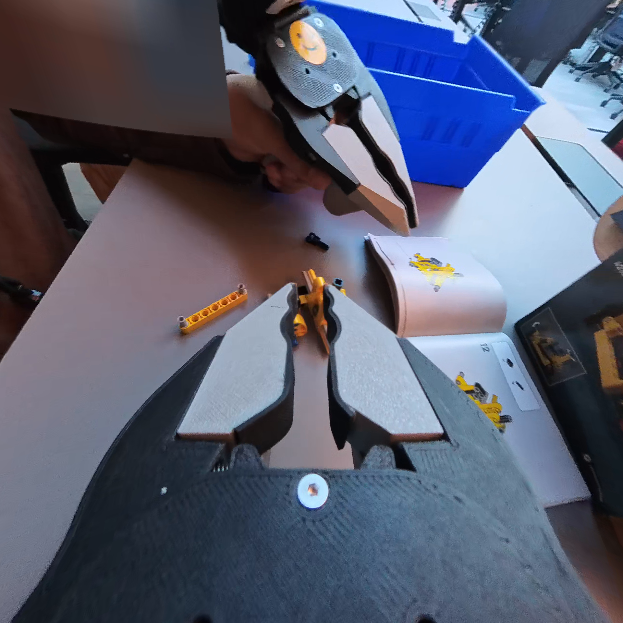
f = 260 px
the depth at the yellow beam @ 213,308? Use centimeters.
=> 20.0 cm.
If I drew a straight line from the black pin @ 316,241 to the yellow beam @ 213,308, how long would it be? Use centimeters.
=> 11.5 cm.
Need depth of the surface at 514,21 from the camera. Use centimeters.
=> 107.2 cm.
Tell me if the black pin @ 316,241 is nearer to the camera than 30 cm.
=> Yes.
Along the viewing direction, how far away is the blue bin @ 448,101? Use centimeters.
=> 25.6 cm.
